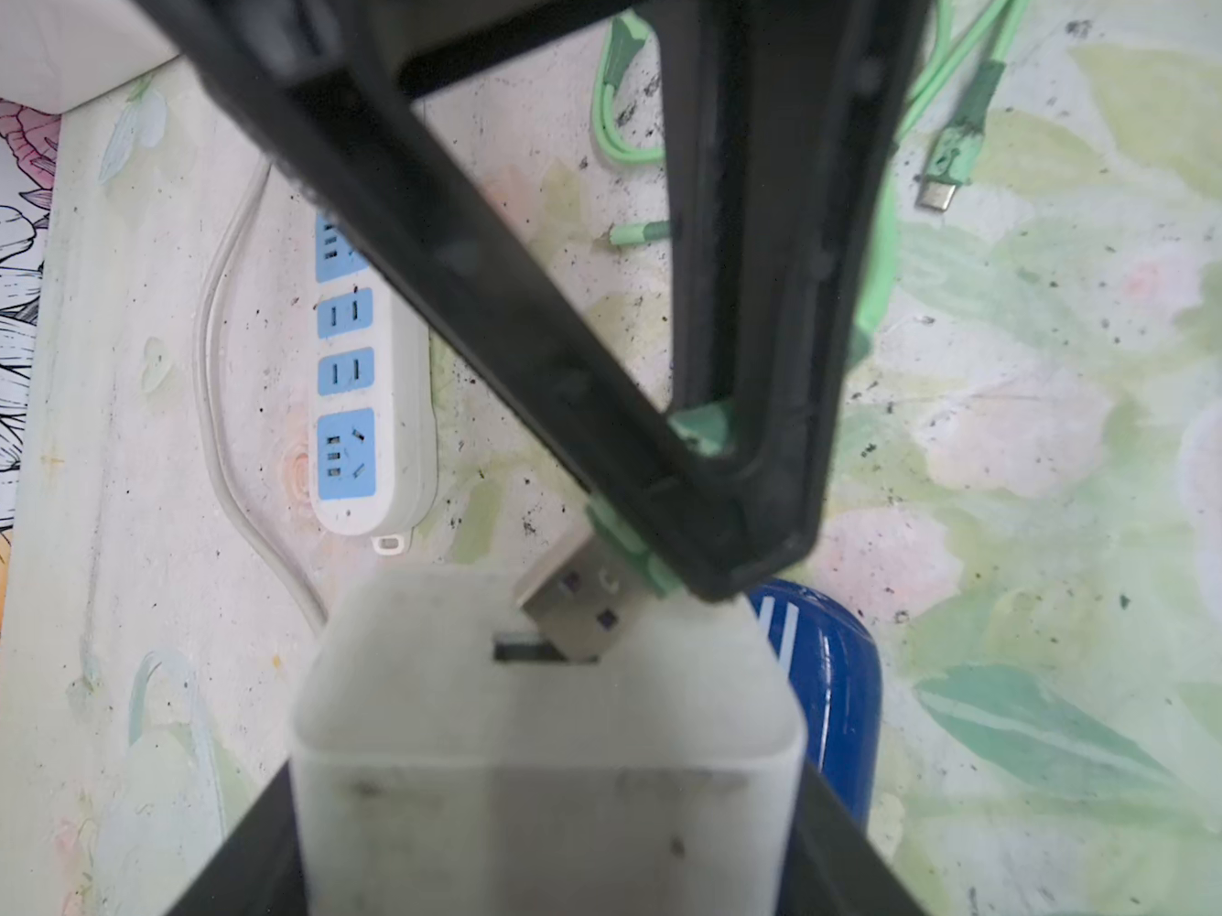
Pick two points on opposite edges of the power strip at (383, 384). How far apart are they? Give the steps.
Real span ≈ 5.3 cm
Edges: (316, 384), (428, 384)
Apparent span = 428 - 316 = 112 px
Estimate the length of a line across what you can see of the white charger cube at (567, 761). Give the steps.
Real span ≈ 5.3 cm
Edges: (291, 761), (801, 761)
Apparent span = 801 - 291 = 510 px
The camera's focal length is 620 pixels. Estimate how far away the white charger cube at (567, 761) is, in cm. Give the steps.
Distance from the camera = focal length × real span / apparent span = 620 × 5.3 / 510 = 6.4 cm
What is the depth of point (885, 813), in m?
0.182
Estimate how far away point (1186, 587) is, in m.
0.155
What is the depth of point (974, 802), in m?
0.172
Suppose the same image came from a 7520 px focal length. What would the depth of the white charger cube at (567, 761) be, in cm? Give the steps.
Distance from the camera = focal length × real span / apparent span = 7520 × 5.3 / 510 = 78.1 cm
